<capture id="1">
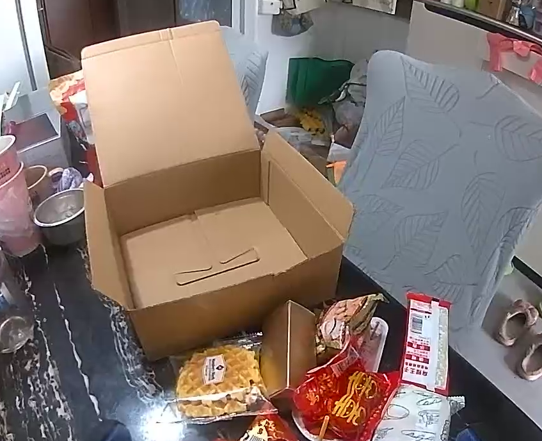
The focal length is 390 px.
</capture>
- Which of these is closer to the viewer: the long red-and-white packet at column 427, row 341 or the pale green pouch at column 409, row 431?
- The pale green pouch
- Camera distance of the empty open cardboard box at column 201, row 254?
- About 52.2 cm
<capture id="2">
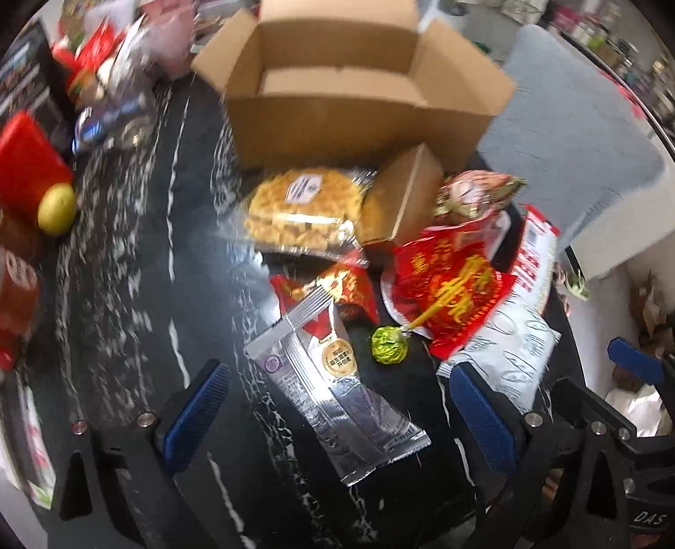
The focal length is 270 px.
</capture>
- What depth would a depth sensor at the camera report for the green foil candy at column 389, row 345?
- About 16.7 cm
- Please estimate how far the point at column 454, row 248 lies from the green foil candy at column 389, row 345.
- About 7.8 cm
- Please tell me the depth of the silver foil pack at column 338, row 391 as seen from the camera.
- About 14.1 cm
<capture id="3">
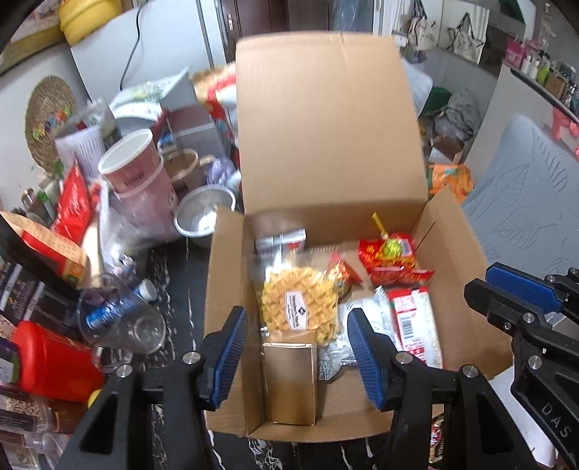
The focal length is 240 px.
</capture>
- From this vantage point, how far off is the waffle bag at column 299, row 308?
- About 22.5 cm
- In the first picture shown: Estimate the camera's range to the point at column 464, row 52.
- About 141.4 cm
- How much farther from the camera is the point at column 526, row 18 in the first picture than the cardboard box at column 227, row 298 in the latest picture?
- 104.8 cm
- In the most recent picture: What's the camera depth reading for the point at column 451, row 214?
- About 22.8 cm
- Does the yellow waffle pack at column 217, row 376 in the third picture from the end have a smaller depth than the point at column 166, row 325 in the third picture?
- No
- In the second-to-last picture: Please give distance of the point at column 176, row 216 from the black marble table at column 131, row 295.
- About 8.2 cm
